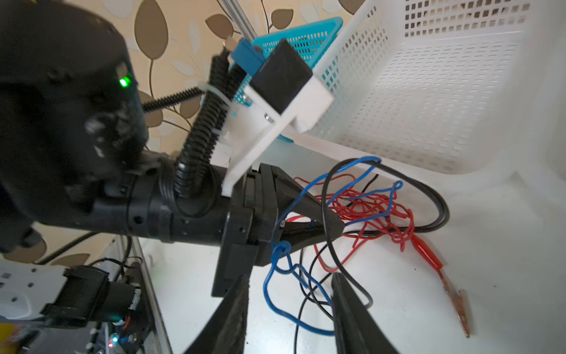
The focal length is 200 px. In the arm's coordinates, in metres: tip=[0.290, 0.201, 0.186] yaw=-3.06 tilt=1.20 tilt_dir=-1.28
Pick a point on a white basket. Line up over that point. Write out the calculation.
White basket: pixel (431, 70)
Where the gripper would land: (364, 316)
Offset right in the image ≈ 0.190 m
Offset up in the image ≈ 0.311 m
Image right, in the arm's axes = (cos(yaw), sin(yaw)) = (cos(-3.06), sin(-3.06)) = (-0.997, -0.082)
Image up, in the arm's axes = (-sin(yaw), cos(yaw)) = (0.082, -0.997)
Move = offset right × image right + offset up × image up = 0.190 × (-0.997, -0.082) + 0.311 × (0.082, -0.997) = (-0.164, -0.326) m
New position = tip + move = (0.290, 0.201) + (-0.164, -0.326) = (0.126, -0.125) m
Length of the move = √((-0.164)² + (-0.326)²) = 0.365 m
Lined up to begin with (within 0.02 m)? 0.365 ≥ 0.02, so no
